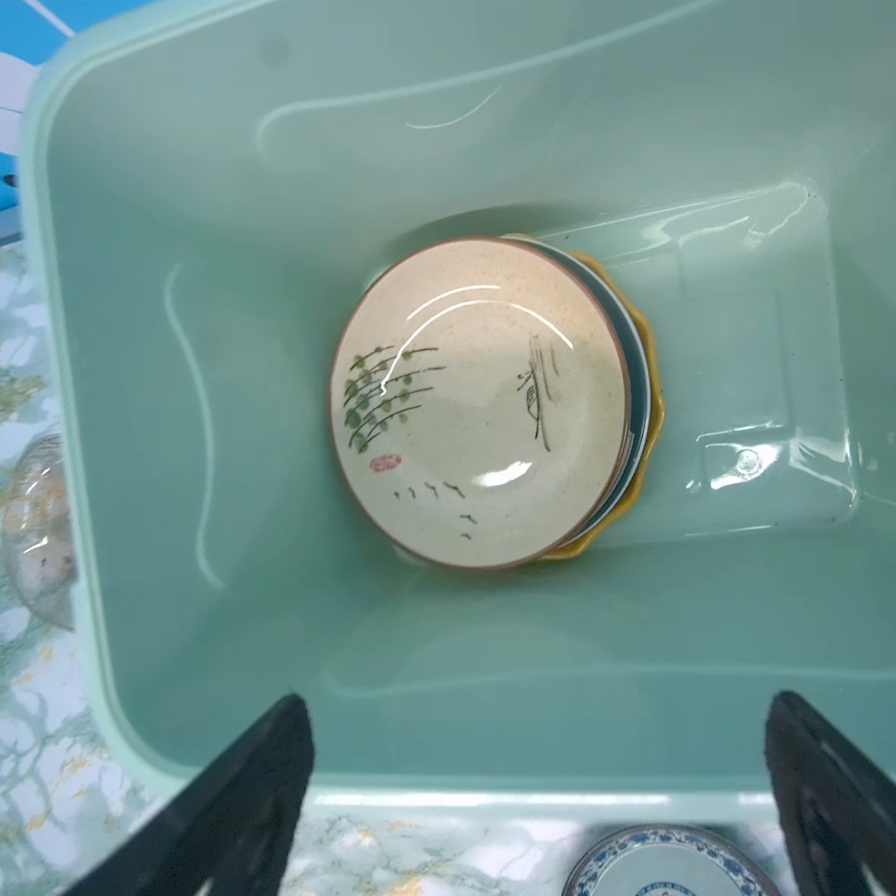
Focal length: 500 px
Say whether the plastic bin at [119, 505] is left of the gripper. Answer yes or no. Yes.
From the jaws, how far left or right is the cream plate at [478, 405]? Left by 28 mm.
Forward gap along the gripper's axis between gripper tips and the plastic bin at [119, 505]? About 88 mm.
how much further does the gripper need to advance to be level with the cream plate at [478, 405] About 207 mm.
